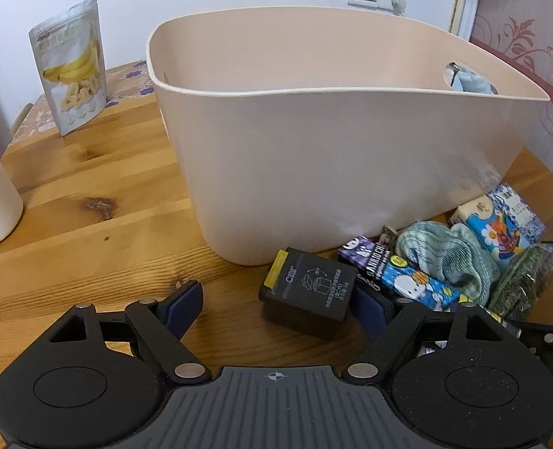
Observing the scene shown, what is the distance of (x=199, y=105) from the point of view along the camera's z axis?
0.09 meters

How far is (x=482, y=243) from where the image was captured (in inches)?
6.79

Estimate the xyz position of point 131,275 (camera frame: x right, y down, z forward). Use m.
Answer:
(-0.095, 0.034, 0.175)

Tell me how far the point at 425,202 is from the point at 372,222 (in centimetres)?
4.2

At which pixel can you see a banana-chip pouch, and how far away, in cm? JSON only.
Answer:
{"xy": [71, 68], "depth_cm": 25.0}

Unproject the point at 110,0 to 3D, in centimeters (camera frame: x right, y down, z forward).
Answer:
(-30.0, -39.8, 34.4)

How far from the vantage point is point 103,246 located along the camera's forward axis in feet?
0.62

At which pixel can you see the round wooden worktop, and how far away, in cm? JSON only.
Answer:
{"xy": [81, 202], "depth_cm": 21.6}

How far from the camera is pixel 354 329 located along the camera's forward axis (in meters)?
0.15

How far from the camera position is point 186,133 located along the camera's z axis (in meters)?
0.10

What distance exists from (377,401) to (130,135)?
322 millimetres

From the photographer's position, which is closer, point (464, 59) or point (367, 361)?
point (367, 361)

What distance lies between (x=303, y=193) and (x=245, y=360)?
0.09 m

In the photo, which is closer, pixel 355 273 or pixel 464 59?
pixel 355 273

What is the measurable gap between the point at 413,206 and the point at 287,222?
0.08 metres

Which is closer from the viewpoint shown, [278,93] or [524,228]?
[278,93]

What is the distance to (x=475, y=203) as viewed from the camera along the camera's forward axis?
194 millimetres

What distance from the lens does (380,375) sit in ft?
0.20

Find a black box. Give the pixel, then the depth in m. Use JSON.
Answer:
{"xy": [309, 292], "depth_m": 0.131}

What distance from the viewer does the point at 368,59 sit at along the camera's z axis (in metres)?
0.28
